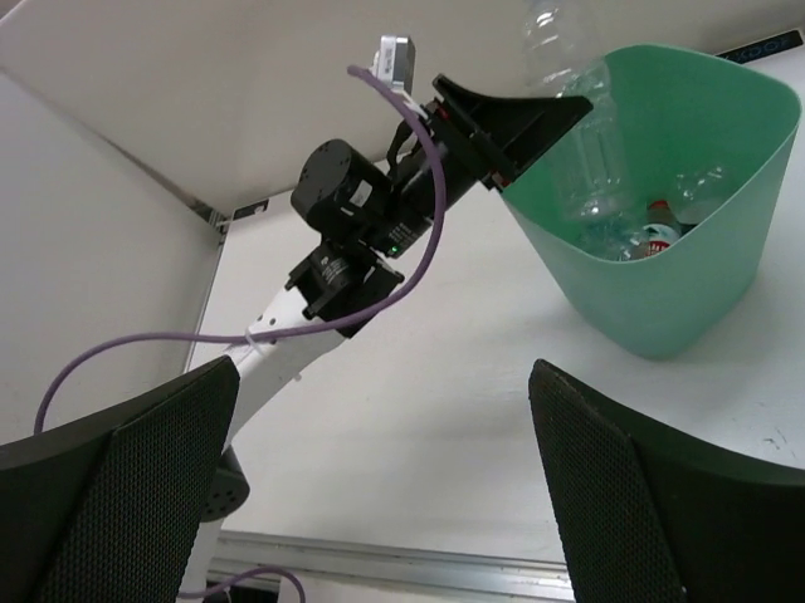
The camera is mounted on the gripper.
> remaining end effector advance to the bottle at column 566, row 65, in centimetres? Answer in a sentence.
Projected onto the approach axis, the distance from the fingertips to the bottle at column 566, row 65 comes to 31.8cm.
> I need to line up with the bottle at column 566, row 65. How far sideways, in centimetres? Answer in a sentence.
Relative to the jaws, the side-to-side position of the bottle at column 566, row 65 is 13.5cm to the right.
